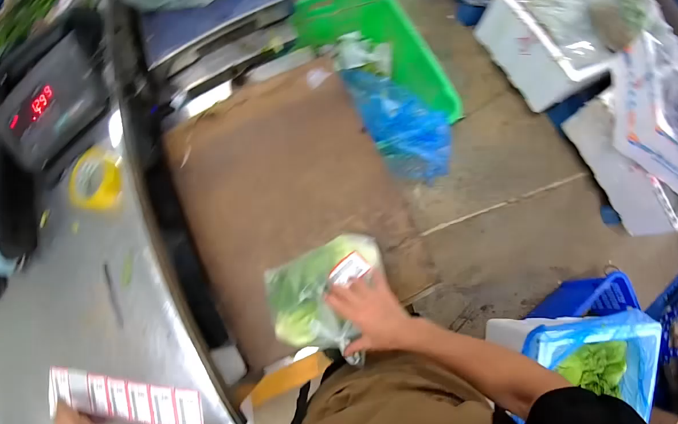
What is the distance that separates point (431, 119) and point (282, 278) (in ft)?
2.305

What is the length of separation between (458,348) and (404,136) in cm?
70.9

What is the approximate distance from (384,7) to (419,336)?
120.8cm

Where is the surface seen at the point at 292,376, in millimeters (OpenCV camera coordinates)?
(-198, 631, 1269)

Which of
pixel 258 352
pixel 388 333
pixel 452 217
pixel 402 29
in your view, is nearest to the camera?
pixel 388 333

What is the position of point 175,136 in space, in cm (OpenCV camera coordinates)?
(-39.1, -18.9, 76.7)

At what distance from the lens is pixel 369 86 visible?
1.354 metres

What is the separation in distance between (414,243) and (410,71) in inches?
31.73

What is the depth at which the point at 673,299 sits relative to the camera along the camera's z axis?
3.665 ft

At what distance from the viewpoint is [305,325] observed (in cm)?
57.4

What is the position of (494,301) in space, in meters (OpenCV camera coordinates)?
(0.619, 0.346, 1.277)

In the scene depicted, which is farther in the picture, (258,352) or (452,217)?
(452,217)

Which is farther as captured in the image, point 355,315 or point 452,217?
point 452,217

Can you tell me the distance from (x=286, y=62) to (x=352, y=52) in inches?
21.35

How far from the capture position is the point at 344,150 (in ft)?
2.493

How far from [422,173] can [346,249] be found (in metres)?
0.533

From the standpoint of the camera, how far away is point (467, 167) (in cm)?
137.8

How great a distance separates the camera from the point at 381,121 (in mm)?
1219

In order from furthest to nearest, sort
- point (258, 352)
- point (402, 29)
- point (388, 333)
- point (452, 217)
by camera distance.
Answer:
1. point (452, 217)
2. point (402, 29)
3. point (258, 352)
4. point (388, 333)

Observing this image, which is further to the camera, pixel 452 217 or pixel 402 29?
pixel 452 217

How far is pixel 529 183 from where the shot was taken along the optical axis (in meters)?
1.354

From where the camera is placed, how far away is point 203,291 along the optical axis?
1.105 metres

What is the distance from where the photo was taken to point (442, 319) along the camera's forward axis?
1227 millimetres
